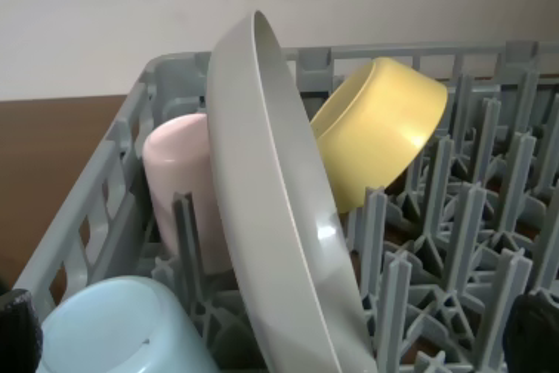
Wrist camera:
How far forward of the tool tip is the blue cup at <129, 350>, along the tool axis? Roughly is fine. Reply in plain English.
Roughly 5 centimeters.
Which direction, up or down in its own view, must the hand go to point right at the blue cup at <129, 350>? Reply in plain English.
In the picture, down.
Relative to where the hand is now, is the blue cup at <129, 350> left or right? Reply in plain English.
Left.
